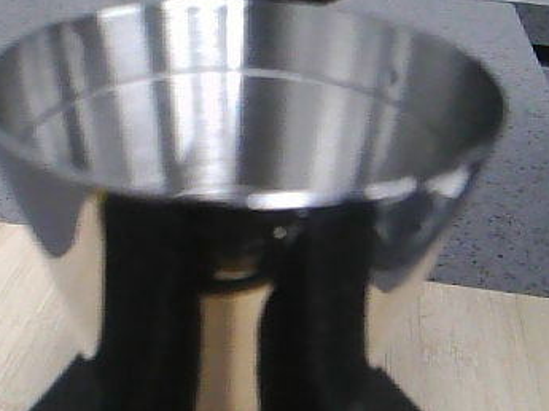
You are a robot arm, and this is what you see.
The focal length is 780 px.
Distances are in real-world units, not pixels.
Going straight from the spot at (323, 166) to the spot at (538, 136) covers 17 inches.
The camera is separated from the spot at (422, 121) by 4 inches.
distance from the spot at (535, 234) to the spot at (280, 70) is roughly 13 inches
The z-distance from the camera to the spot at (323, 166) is 4 inches.
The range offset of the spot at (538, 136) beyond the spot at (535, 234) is 4 inches.
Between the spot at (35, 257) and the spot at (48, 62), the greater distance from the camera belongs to the spot at (35, 257).
